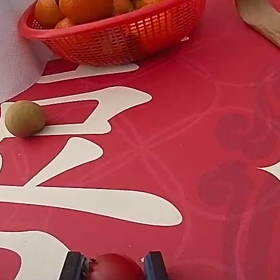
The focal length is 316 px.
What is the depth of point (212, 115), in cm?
17.2
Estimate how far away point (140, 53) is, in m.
0.214
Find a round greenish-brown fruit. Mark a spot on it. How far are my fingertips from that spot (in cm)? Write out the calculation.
Where the fingertips would meet: pixel (116, 266), depth ≈ 12.9 cm
Round greenish-brown fruit: pixel (25, 118), depth ≈ 19.7 cm
Ahead = object depth − fingertip depth = 19.7 − 12.9 = 6.8 cm
Right of the fingertips ≈ -5.9 cm
Down from the fingertips ≈ -7.6 cm
Straight-line distance = √(ahead² + right² + down²) = √(6.8² + (-5.9)² + (-7.6)²) = 11.8 cm
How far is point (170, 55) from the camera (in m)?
0.222
